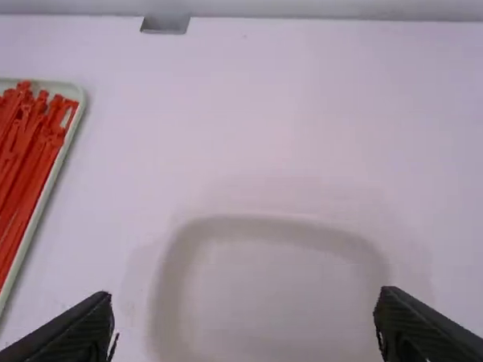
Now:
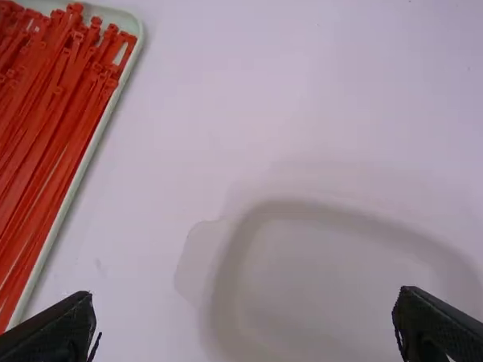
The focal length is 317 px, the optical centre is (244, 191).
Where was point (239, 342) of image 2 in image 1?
[189, 357]
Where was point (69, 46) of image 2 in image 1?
[20, 118]
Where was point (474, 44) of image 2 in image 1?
[360, 69]
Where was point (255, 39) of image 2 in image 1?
[180, 90]
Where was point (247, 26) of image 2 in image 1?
[173, 81]
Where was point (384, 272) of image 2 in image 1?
[311, 270]
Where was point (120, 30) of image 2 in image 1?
[64, 98]
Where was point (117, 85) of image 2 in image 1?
[63, 143]
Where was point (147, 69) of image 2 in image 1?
[90, 127]
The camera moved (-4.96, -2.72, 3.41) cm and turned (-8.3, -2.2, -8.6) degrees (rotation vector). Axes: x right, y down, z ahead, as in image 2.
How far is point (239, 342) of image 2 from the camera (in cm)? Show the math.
Match in image 1: (189, 357)
Lens distortion: small
Corrected for the turn = (189, 357) rotated by (8.3, 2.2, 8.6) degrees = (185, 293)
Disparity in x = 185 − 239 = -54 px
Pixels from centre = 185 − 244 = -59 px
Depth = (focal length × move right − pixels from centre × move ahead) ÷ disparity = (317 × (-4.96) − (-59) × 3.41) ÷ (-54) = (-1572.32 − (-201.19)) ÷ (-54) = -1371.13 ÷ (-54) = 25.4 cm
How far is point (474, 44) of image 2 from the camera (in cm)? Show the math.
Match in image 1: (360, 69)
Lens distortion: small
Corrected for the turn = (360, 69) rotated by (8.3, 2.2, 8.6) degrees = (404, 32)
Disparity in x = 404 − 474 = -70 px
Pixels from centre = 404 − 244 = 160 px
Depth = (focal length × move right − pixels from centre × move ahead) ÷ disparity = (317 × (-4.96) − 160 × 3.41) ÷ (-70) = (-1572.32 − 545.6) ÷ (-70) = -2117.92 ÷ (-70) = 30.3 cm
